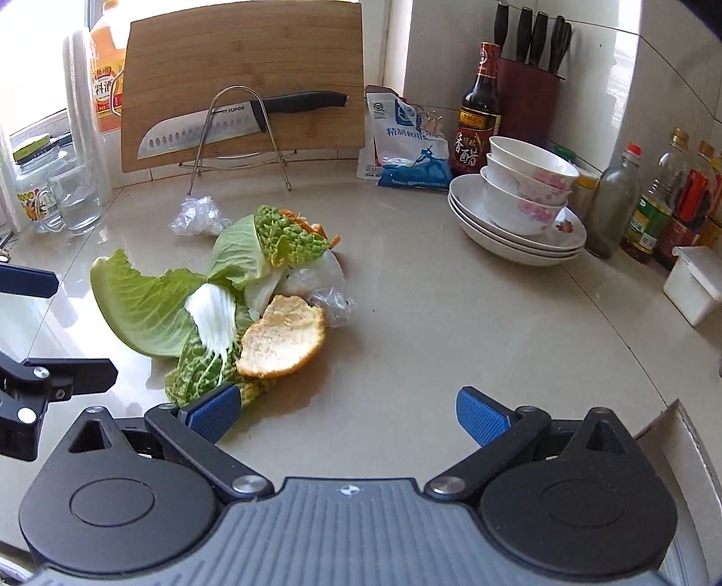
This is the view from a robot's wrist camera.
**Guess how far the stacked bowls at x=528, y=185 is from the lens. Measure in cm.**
Estimated at 29.3 cm.

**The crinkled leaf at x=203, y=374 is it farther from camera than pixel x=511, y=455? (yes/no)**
Yes.

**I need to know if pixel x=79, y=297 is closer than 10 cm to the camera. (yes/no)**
No.

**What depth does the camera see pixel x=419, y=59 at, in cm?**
About 44.4 cm.

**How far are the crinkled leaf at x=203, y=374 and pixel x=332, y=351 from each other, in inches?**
It's about 3.8 in.

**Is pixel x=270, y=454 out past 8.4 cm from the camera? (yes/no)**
Yes.

